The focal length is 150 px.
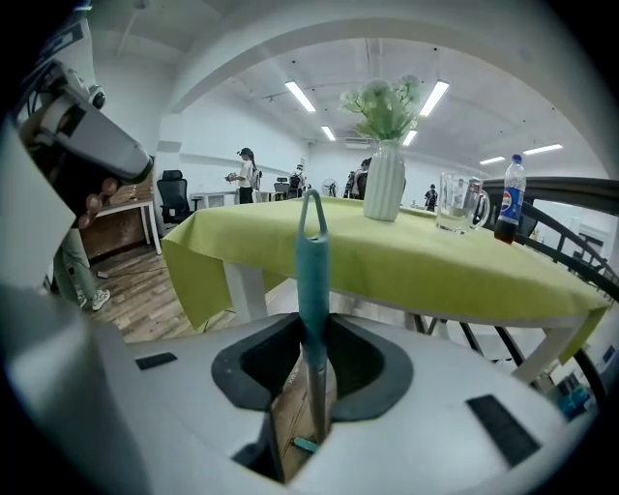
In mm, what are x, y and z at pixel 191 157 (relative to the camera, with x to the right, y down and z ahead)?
(-2332, -1653, 2096)

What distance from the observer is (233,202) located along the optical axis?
3.32m

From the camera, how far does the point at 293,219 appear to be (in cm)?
14.4

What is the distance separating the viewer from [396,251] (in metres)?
0.10

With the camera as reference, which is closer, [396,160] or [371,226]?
[371,226]

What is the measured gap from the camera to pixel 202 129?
2039mm

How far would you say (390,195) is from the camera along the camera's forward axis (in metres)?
0.20

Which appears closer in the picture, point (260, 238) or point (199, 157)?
point (260, 238)

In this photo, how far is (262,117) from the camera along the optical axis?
3203 mm

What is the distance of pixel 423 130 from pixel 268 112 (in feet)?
15.05

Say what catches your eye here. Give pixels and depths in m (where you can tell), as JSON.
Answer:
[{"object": "bare metal pole", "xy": [315, 397]}, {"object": "broom", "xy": [311, 281], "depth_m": 0.094}]

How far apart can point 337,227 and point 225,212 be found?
14.3 centimetres

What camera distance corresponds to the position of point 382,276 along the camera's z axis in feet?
0.35

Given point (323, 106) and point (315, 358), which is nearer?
point (315, 358)

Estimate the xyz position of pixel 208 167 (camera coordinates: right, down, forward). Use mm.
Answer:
(-2204, -1584, 2499)

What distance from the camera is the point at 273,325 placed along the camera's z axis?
0.276ft

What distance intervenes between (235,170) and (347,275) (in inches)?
159.15

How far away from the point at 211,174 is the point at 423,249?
12.166 feet
